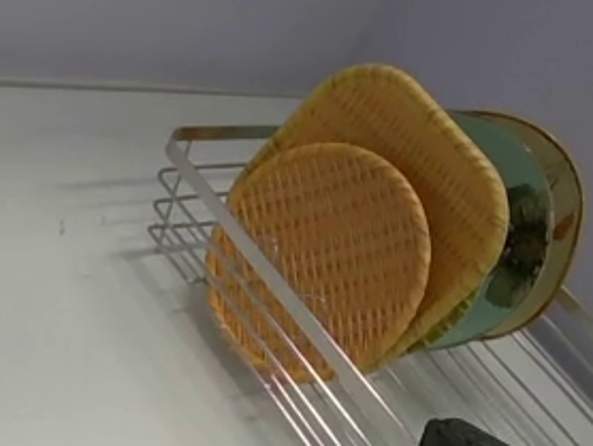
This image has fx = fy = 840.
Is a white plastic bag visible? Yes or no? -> No.
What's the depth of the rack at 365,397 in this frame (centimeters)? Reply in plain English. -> Somewhere near 52.9 centimeters.
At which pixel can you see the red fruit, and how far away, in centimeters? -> I don't see the red fruit anywhere in the frame.
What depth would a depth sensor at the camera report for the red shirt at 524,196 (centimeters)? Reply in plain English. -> I don't see the red shirt anywhere in the frame.
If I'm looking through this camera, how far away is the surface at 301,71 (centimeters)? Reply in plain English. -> The surface at 301,71 sits about 106.5 centimeters away.
